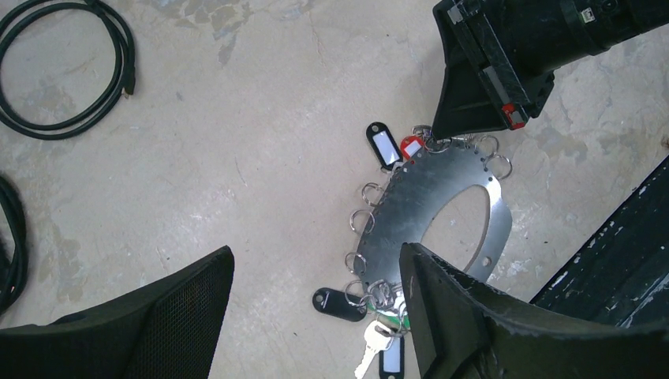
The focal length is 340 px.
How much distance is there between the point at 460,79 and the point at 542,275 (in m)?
0.190

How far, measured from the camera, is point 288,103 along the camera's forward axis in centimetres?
33.0

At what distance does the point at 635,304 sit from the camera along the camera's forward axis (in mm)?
291

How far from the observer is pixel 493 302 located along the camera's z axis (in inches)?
3.36

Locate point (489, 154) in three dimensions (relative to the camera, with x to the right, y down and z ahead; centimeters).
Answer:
(14.1, -3.6, 31.8)

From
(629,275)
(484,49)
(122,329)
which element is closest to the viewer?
(122,329)

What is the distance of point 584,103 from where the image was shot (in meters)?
0.322

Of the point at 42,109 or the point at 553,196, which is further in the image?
the point at 42,109

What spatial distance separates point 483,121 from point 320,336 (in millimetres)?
228

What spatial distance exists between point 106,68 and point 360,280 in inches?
13.00

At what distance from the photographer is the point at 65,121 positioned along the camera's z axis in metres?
0.329

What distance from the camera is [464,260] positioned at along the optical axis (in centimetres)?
30.6

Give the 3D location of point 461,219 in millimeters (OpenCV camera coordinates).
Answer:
(111, 24, 311)

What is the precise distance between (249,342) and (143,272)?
0.118 meters

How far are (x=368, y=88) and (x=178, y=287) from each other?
278 mm

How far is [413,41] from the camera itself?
0.335 m

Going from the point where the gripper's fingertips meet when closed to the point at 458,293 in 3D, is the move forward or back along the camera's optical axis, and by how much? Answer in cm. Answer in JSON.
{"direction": "back", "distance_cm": 6.1}

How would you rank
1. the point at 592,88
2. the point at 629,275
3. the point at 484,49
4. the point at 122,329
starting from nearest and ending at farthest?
the point at 122,329 < the point at 484,49 < the point at 629,275 < the point at 592,88

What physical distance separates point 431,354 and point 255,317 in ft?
0.772

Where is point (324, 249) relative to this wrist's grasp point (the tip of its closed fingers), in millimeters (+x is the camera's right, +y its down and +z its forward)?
(-6, 28, 162)

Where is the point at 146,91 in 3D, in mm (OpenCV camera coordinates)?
(-194, -101, 337)

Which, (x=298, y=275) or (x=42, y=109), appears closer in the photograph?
(x=298, y=275)

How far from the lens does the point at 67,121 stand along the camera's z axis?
1.079 ft

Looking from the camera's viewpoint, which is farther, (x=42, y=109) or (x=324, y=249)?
(x=42, y=109)

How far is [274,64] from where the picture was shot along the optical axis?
0.336 m

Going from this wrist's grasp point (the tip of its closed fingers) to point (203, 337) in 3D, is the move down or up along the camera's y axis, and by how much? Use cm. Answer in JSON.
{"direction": "down", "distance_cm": 2.4}

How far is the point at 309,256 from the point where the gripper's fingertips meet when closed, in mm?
166
